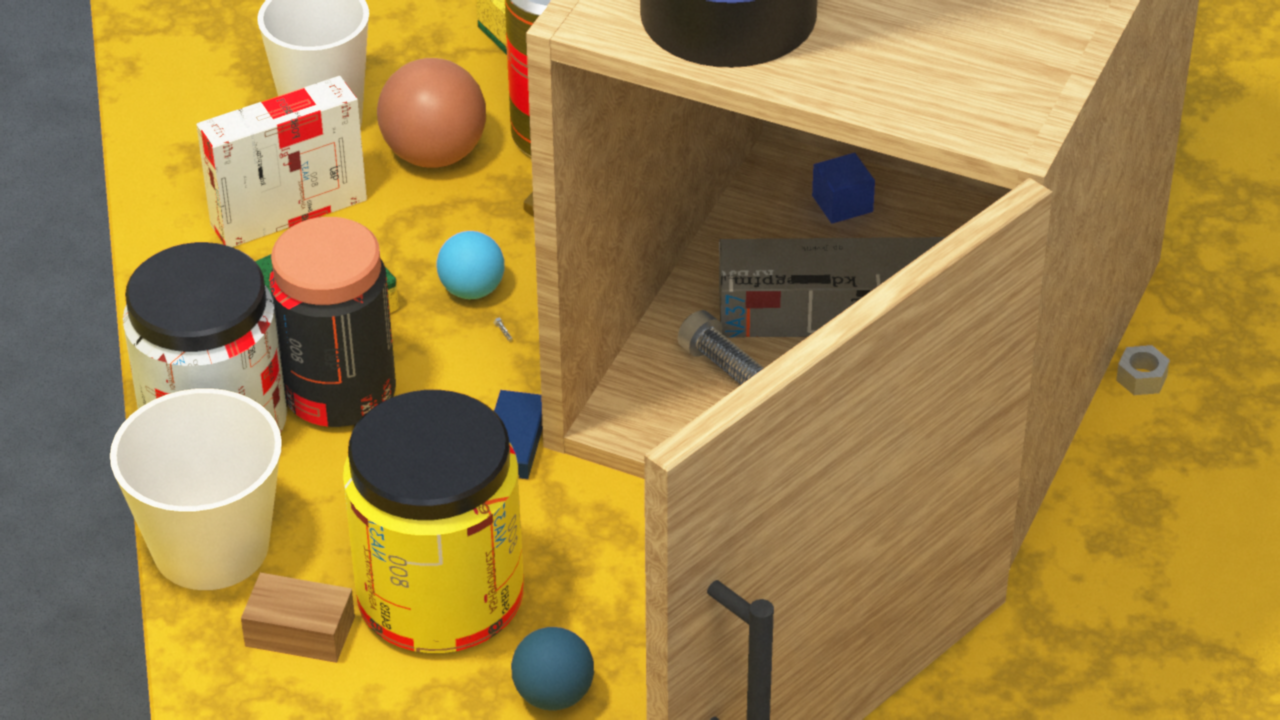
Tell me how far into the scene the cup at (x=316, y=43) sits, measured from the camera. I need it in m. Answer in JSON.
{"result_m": 1.91}
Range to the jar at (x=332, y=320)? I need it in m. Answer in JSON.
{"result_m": 1.67}
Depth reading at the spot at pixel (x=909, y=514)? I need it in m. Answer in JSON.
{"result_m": 1.50}
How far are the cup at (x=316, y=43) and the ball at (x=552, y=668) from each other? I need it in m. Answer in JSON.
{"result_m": 0.52}
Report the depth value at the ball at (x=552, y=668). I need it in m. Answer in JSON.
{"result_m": 1.56}
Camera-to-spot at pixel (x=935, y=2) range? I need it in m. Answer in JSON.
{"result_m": 1.53}
